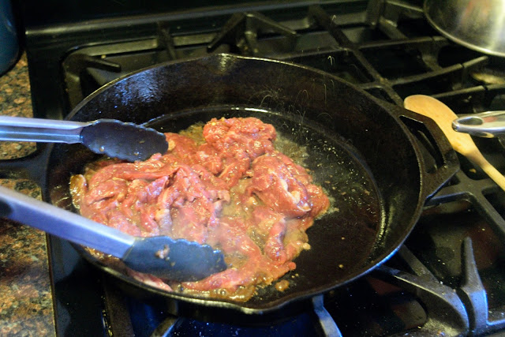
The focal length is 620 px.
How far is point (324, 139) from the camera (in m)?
0.614
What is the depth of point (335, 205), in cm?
55.4
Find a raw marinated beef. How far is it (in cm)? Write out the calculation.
Position in the image: (212, 200)
Edge pixels: (72, 179), (323, 212)
Size in the image = √((323 − 72)² + (212 − 179)²) = 253 px
True size ≈ 21.6 cm
Distance from the camera = focal length × true size ÷ size in the image = 620 × 21.6 ÷ 253 = 52.9 cm
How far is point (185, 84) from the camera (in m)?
0.614
